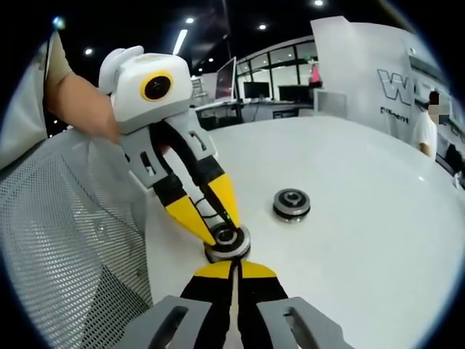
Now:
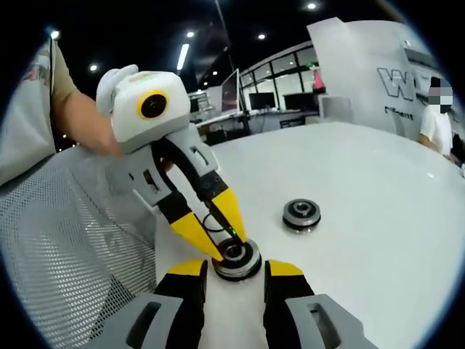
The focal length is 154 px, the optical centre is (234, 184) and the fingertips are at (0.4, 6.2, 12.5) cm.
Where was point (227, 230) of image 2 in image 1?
[221, 214]
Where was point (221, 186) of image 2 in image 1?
[218, 171]
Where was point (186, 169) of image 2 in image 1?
[183, 152]
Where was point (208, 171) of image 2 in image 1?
[206, 155]
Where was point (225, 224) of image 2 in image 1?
[220, 209]
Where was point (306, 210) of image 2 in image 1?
[297, 200]
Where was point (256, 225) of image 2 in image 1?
[247, 211]
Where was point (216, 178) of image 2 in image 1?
[214, 163]
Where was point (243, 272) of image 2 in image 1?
[233, 256]
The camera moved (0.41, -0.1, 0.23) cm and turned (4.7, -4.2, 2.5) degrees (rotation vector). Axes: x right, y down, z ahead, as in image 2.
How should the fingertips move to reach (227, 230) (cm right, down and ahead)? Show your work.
Same point in image 1: (221, 214)
Lens distortion: small
With the camera's turn undone = (221, 214) rotated by (-4.7, 4.2, -2.5) degrees = (234, 228)
Parallax in x = 234 - 227 = 7 px, too small to triangulate
Depth by eye ≈ 13.7 cm
Right of the camera = (x - centre x) * depth / focal length = (227 - 234) * 13.7 / 154 = -0.6 cm
Down from the camera = (y - centre y) * depth / focal length = (230 - 184) * 13.7 / 154 = 4.1 cm
From the fingertips = (right, down, depth) - fingertips = (-0.6, 4.1, 13.7) - (0.4, 6.2, 12.5) = (-1.0, -2.1, 1.2) cm
If I closed now, would that point be between the fingertips? no
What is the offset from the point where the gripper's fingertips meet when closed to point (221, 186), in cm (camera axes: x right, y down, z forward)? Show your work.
Same point in image 1: (218, 171)
Lens distortion: small
With the camera's turn undone = (218, 171) rotated by (-4.7, 4.2, -2.5) degrees = (229, 184)
Parallax in x = 229 - 221 = 8 px, too small to triangulate
Depth by eye ≈ 13.2 cm
Right of the camera = (x - centre x) * depth / focal length = (221 - 234) * 13.2 / 154 = -1.1 cm
Down from the camera = (y - centre y) * depth / focal length = (186 - 184) * 13.2 / 154 = 0.2 cm
From the fingertips = (right, down, depth) - fingertips = (-1.1, 0.2, 13.2) - (0.4, 6.2, 12.5) = (-1.5, -6.0, 0.7) cm
If I closed now, would that point be between the fingertips? no
